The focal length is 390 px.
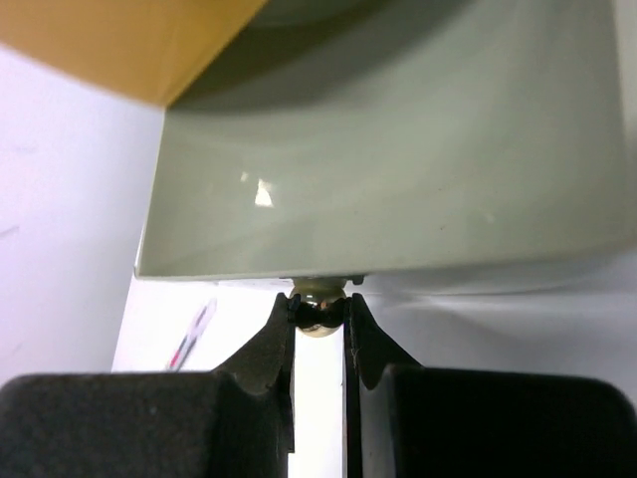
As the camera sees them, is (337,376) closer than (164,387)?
No

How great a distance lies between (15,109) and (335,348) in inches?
24.58

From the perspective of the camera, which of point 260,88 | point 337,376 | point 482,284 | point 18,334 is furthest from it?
point 18,334

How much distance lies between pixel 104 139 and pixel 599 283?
0.642 metres

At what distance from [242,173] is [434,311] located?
0.434 feet

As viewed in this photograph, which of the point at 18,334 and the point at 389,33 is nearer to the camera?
the point at 389,33

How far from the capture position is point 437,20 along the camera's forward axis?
187 millimetres

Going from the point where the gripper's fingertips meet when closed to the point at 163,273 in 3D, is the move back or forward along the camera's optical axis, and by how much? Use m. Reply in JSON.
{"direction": "forward", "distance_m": 0.062}

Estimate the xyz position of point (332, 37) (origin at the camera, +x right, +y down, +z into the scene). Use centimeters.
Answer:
(0.5, -11.6, 22.0)

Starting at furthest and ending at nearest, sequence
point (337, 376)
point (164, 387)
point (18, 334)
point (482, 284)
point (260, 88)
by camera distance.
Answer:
point (18, 334), point (260, 88), point (482, 284), point (337, 376), point (164, 387)

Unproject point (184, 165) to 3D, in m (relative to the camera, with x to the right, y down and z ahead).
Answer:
(-0.079, -0.043, 0.224)

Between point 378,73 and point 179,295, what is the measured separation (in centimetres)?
29.7

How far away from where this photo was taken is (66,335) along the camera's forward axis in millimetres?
582

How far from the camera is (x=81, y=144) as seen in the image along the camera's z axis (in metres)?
0.566

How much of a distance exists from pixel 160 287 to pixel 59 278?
0.238 m

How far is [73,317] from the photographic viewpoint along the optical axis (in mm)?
585

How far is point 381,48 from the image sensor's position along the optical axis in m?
0.208

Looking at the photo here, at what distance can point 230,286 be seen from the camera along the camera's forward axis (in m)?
0.321

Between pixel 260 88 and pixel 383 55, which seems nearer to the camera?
pixel 383 55

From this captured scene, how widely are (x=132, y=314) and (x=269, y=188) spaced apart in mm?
372

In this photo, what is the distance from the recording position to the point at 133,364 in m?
0.466

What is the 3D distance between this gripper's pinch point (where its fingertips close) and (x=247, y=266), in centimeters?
7.6

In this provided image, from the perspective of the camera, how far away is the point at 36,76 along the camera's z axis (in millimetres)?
525

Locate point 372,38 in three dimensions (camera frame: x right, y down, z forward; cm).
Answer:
(2.7, -11.0, 21.0)

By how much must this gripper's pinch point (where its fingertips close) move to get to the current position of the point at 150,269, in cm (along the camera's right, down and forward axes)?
(-9.1, -0.8, 6.1)

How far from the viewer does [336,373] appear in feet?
0.249

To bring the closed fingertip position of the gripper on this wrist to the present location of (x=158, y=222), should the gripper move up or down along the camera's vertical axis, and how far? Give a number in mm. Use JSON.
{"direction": "up", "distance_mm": 34}
